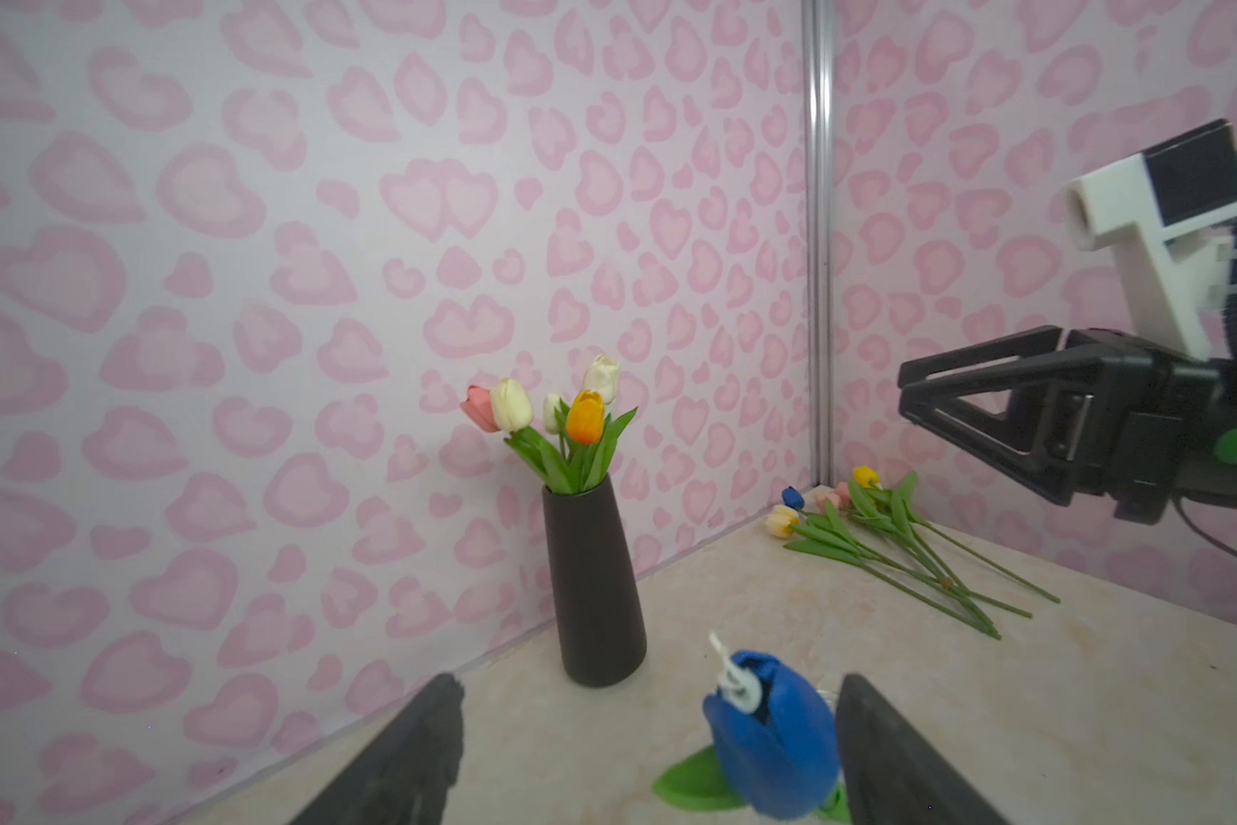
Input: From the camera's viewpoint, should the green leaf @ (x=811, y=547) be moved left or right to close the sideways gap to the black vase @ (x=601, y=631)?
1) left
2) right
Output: 1)
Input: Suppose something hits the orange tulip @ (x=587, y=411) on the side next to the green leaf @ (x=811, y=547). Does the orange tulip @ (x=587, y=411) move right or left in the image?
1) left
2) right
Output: 1)
